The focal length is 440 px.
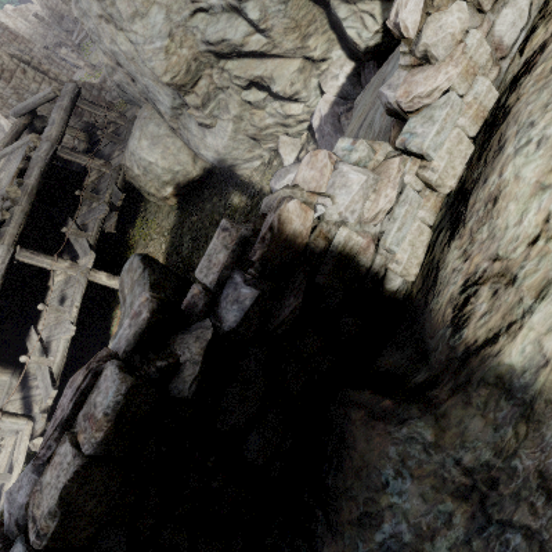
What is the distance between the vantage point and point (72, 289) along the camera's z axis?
14.8 m

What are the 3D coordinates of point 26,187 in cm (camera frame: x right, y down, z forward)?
(-792, -295, 1479)

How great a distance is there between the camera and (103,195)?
16.2 metres

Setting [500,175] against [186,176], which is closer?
[500,175]

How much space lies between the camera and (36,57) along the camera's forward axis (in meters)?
31.4

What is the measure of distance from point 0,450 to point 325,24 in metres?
14.6

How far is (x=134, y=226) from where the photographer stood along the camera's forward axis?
60.0ft

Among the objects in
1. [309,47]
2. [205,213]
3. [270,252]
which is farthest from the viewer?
[205,213]

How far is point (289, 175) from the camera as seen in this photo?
32.0 feet

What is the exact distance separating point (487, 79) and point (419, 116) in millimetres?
292

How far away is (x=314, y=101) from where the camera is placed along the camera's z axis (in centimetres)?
1003

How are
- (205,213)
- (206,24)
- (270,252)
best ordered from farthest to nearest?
(205,213)
(206,24)
(270,252)

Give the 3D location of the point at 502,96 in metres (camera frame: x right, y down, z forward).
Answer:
(0.86, -0.68, 1.53)

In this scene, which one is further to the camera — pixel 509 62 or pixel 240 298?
pixel 509 62

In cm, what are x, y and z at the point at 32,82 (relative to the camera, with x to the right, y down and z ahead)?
(-1135, -921, 2101)

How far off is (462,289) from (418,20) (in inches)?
36.7

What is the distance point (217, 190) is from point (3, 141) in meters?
8.94

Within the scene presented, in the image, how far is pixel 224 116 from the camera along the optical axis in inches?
450

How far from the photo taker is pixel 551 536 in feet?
3.60

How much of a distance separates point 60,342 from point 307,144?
9.43 meters

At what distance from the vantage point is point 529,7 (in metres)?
1.49

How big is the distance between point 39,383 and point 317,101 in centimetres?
1099

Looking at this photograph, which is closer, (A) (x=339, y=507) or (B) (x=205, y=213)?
(A) (x=339, y=507)
